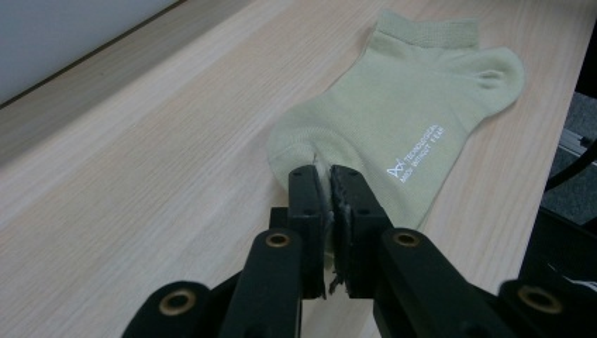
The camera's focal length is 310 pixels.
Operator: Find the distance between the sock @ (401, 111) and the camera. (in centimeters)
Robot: 17.1 centimeters.
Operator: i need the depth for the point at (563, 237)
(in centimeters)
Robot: 31.6 centimeters.
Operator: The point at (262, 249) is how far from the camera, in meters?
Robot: 0.066 meters.
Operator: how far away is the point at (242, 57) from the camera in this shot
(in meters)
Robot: 0.186 meters.
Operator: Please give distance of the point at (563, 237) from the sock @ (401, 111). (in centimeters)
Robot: 28.2 centimeters.
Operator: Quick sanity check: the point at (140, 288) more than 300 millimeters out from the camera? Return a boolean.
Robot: False
